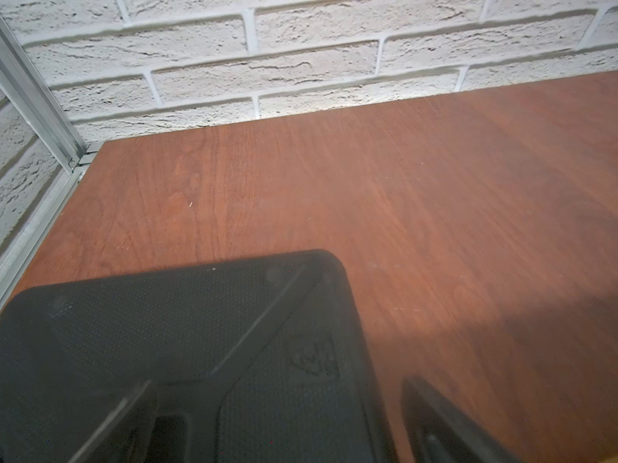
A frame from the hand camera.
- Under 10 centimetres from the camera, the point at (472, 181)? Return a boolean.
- False
